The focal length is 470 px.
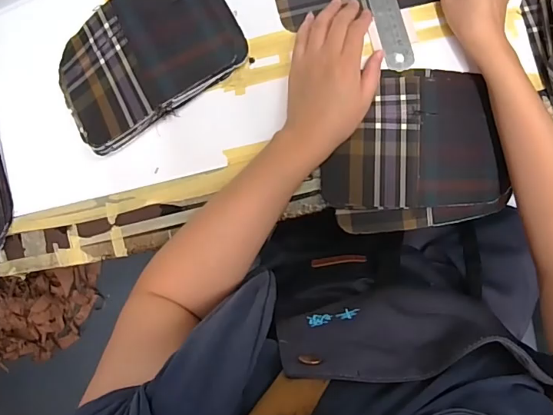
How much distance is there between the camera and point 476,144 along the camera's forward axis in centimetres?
45.5

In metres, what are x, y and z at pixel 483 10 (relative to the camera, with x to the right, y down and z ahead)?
(0.201, -0.189, 0.401)

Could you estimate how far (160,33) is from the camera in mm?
458

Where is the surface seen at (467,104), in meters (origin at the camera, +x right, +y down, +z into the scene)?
(0.198, -0.104, 0.453)

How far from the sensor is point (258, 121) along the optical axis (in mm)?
494

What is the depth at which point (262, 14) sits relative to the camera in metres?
0.486

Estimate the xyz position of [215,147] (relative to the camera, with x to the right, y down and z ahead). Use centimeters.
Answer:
(-6.5, -6.2, 49.8)

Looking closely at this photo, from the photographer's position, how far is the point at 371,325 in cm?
33.2

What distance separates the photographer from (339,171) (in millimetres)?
477

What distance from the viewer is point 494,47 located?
40.2cm

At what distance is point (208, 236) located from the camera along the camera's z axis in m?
0.432

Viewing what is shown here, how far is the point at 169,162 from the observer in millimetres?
504
